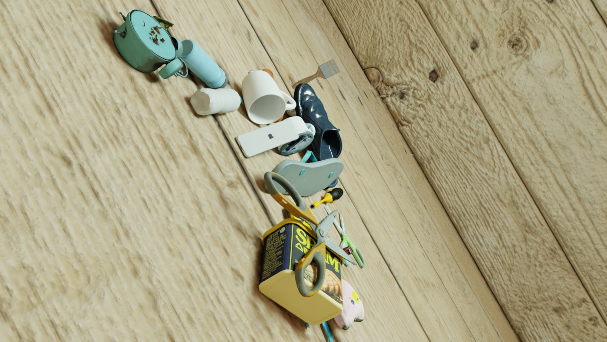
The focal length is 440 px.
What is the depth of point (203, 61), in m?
0.753
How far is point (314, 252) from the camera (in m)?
0.657
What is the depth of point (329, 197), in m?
1.012
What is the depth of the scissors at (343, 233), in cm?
100.6
